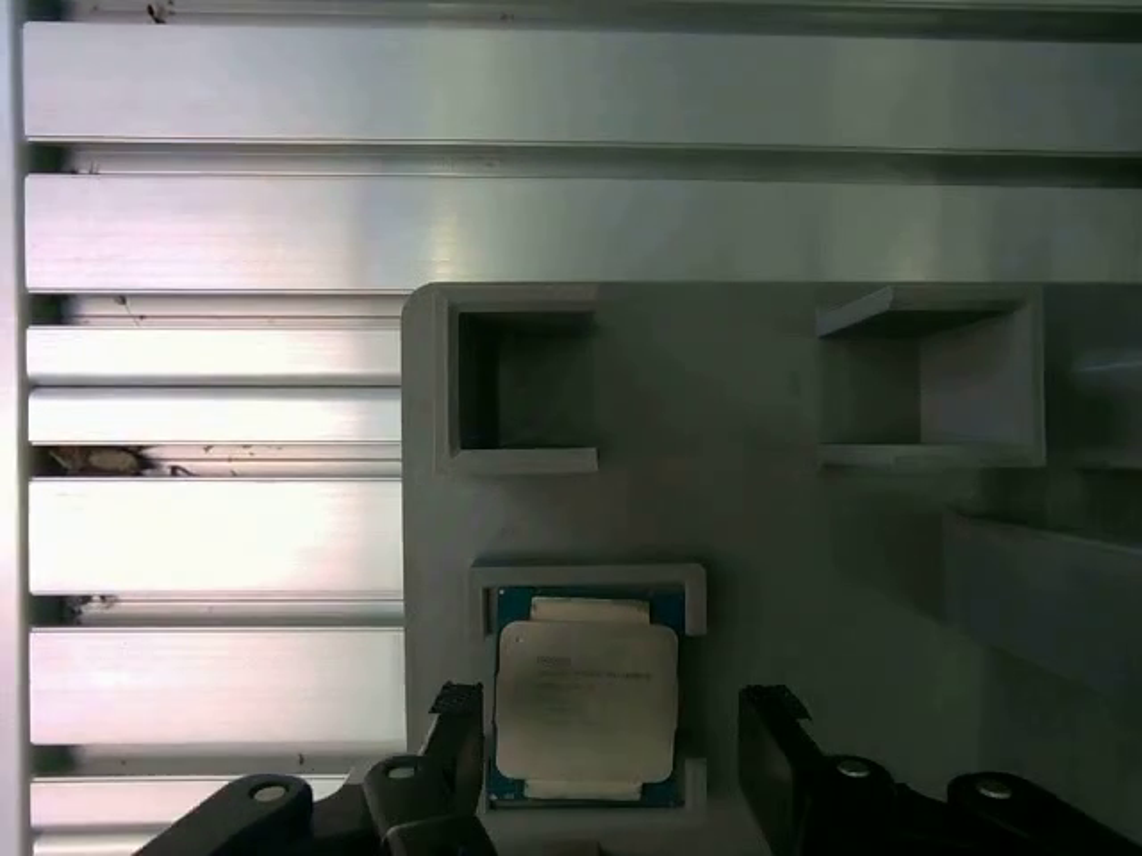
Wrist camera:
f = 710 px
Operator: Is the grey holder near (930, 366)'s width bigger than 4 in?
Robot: No
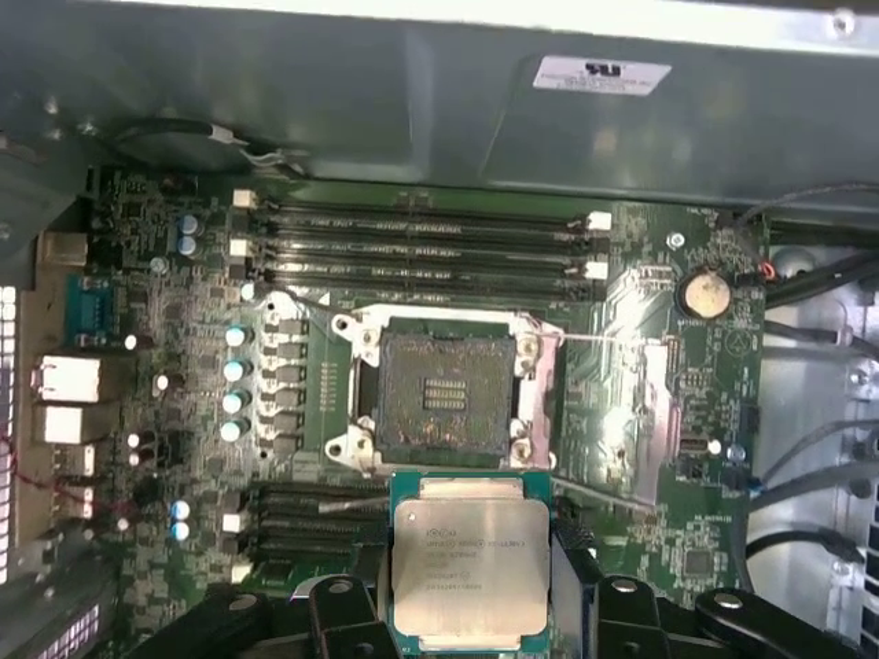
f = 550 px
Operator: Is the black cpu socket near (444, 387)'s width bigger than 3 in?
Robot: No
